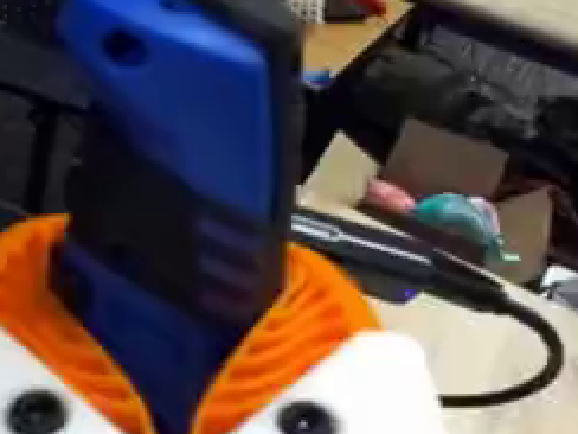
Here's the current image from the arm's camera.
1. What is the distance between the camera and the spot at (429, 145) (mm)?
1189 mm
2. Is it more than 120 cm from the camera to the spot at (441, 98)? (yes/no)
yes
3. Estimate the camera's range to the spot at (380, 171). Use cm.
117.9 cm
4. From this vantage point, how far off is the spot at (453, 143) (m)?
1.198 m
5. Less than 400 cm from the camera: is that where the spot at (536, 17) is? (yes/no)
yes
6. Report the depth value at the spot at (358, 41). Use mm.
1581 mm
